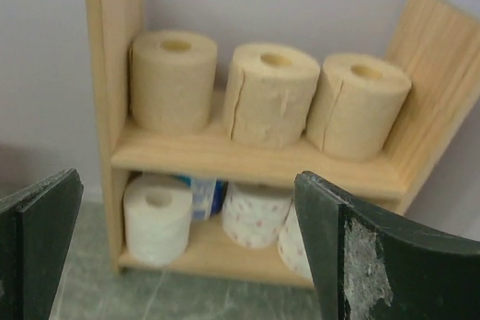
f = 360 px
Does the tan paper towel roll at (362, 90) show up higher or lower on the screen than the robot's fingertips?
higher
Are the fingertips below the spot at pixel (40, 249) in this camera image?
no
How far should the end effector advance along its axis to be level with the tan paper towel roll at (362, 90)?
235 mm
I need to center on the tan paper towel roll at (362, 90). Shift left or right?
right
